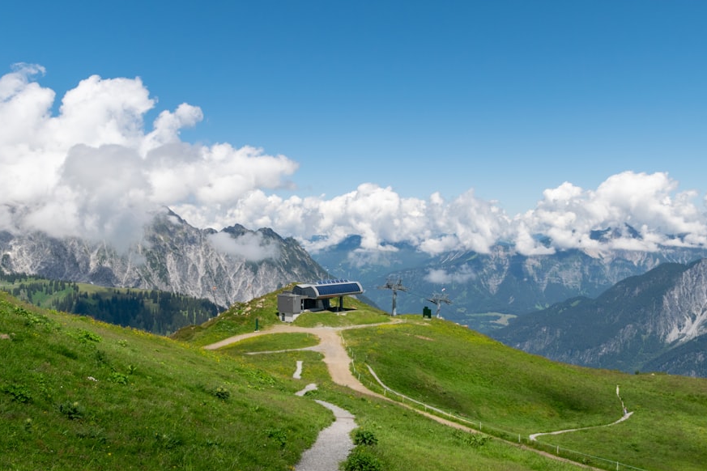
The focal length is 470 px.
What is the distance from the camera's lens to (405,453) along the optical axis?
2800cm

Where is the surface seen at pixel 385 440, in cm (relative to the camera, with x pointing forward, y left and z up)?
(3062, -205, -1334)

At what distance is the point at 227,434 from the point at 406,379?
171 feet

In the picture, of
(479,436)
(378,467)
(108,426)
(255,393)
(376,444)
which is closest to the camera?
(108,426)

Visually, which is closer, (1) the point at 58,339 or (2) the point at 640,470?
(1) the point at 58,339

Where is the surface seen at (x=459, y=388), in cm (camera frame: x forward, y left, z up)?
(7258, -1635, -2370)

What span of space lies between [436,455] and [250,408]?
12956 millimetres

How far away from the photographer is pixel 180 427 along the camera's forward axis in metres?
21.4

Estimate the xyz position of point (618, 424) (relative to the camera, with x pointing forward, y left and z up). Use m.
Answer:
(69.93, -39.31, -28.13)

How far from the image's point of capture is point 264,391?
4201 centimetres

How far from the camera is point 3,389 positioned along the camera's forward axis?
60.2 feet

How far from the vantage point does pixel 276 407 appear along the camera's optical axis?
32639mm

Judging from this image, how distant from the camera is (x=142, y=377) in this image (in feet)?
89.2

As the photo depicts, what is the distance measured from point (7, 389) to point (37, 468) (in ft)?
16.3

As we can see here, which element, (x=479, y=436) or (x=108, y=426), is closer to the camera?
(x=108, y=426)

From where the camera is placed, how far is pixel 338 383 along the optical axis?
63056mm

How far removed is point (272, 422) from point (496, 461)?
66.1 feet

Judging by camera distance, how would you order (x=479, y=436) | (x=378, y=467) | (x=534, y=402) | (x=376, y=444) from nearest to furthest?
1. (x=378, y=467)
2. (x=376, y=444)
3. (x=479, y=436)
4. (x=534, y=402)

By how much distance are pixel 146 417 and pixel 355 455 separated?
34.4 ft

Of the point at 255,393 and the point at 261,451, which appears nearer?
the point at 261,451

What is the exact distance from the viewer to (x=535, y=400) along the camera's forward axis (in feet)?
248

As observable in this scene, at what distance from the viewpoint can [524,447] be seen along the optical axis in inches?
2024

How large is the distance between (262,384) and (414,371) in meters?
34.5
